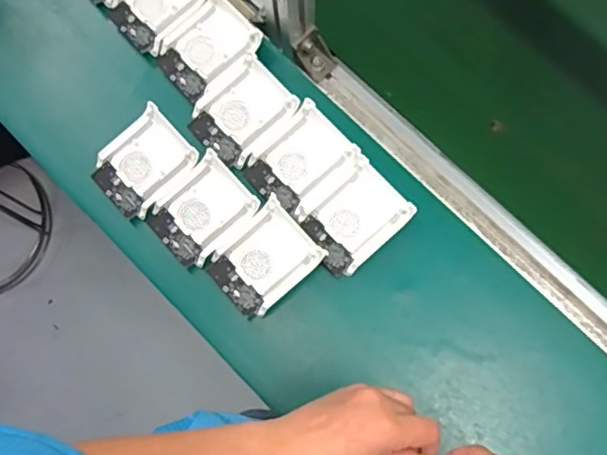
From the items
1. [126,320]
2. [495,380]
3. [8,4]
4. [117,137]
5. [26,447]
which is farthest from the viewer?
[126,320]

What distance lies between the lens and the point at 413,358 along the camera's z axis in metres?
0.647

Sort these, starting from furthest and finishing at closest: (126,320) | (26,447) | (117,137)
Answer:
1. (126,320)
2. (117,137)
3. (26,447)

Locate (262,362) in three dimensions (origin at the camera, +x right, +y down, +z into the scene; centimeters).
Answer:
(-4.6, 15.2, 65.6)

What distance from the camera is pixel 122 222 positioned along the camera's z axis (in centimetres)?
69.4

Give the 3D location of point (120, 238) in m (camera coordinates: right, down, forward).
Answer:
(-0.216, 0.014, 0.695)

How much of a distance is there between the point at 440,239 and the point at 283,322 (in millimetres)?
200

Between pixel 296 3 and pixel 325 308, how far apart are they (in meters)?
0.328

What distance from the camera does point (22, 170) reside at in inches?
57.80

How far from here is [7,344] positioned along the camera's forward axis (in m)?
1.465

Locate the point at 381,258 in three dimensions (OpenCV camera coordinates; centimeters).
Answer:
(8.7, 3.6, 66.9)

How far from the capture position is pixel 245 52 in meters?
0.723

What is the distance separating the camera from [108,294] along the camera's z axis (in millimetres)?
1446

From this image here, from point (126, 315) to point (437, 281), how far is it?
3.193ft

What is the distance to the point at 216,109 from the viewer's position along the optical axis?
71.4cm

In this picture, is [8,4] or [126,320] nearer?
[8,4]

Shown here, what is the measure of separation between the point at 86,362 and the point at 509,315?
112.1 centimetres

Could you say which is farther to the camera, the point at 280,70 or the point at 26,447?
the point at 280,70

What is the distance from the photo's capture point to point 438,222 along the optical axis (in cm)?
68.5

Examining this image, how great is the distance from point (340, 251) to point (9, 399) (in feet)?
3.817

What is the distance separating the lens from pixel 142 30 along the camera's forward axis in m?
0.752

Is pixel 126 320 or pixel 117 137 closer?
pixel 117 137

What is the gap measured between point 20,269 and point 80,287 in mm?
167
